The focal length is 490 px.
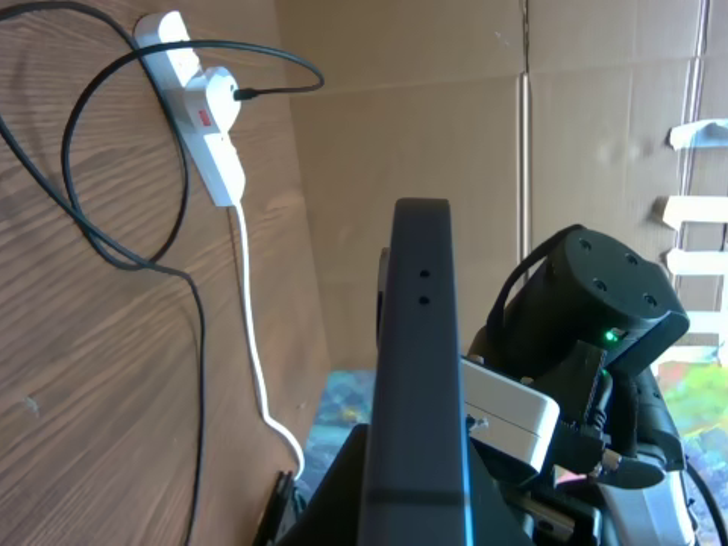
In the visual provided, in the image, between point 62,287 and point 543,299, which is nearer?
point 543,299

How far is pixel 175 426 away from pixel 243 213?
12.05 inches

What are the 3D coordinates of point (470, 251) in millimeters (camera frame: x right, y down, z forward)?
(223, -46, 1015)

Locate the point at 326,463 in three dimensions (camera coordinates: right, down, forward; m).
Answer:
(-0.089, 0.463, 1.203)

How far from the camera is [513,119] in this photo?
3.004 ft

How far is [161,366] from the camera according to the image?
1.468ft

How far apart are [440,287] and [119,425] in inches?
14.61

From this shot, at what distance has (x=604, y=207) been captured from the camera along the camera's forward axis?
0.951 metres

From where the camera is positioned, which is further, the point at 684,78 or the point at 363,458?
the point at 684,78

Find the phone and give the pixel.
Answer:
[423,349]

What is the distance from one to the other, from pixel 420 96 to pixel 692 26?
1.591 ft

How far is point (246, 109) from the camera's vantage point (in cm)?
71.5

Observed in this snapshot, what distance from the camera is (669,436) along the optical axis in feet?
0.880

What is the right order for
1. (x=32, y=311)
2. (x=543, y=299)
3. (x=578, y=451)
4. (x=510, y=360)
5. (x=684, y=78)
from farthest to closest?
1. (x=684, y=78)
2. (x=32, y=311)
3. (x=510, y=360)
4. (x=543, y=299)
5. (x=578, y=451)

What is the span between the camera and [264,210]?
75.6cm

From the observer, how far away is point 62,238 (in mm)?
342

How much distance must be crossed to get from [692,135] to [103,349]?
3.295ft

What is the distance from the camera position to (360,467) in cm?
7.4
